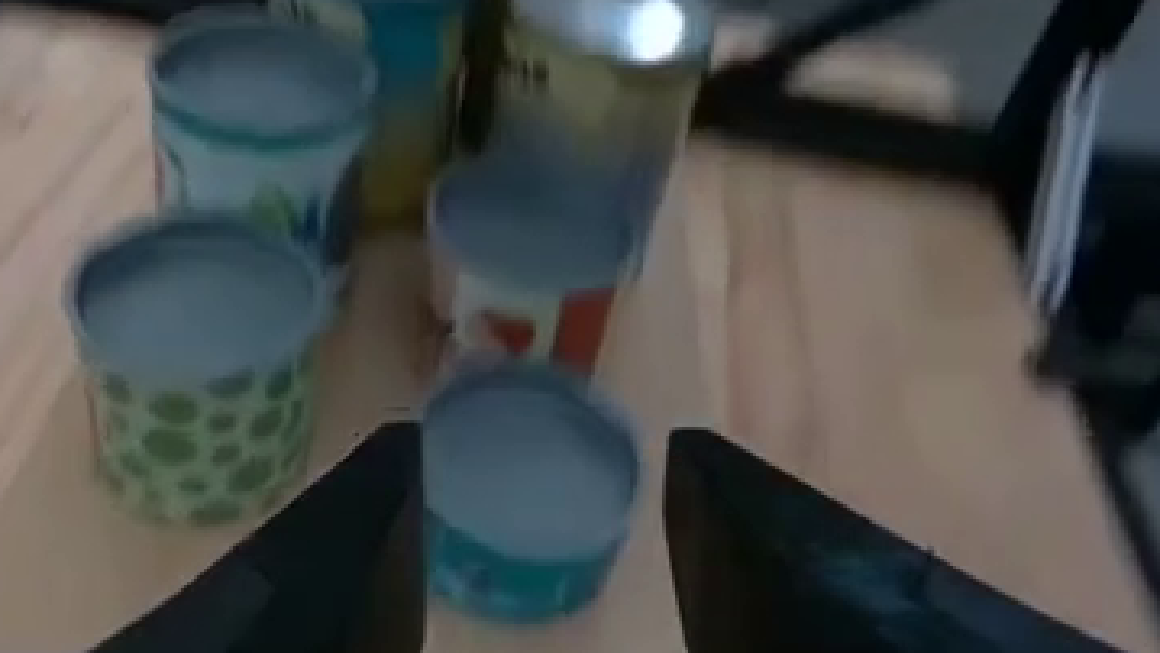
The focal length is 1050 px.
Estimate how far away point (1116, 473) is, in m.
0.549
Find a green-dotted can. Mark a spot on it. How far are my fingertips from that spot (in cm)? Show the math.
Where the fingertips would meet: at (566, 486), depth ≈ 11.0 cm
Green-dotted can: at (198, 305), depth ≈ 26.8 cm
Forward = object depth − fingertip depth = 26.8 − 11.0 = 15.8 cm
Right of the fingertips ≈ -7.9 cm
Down from the fingertips ≈ -1.9 cm
Total distance = √(forward² + right² + down²) = √(15.8² + (-7.9)² + (-1.9)²) = 17.8 cm
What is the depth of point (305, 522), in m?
0.081
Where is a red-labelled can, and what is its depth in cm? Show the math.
Pixel: (531, 240)
Opposite edges: (427, 240), (614, 300)
Size in the image = √((614 − 427)² + (300 − 240)²) = 196 px
Actual size ≈ 5.6 cm
Distance from the camera = focal length × actual size ÷ size in the image = 1050 × 5.6 ÷ 196 = 30.0 cm
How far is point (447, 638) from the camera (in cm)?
26.6
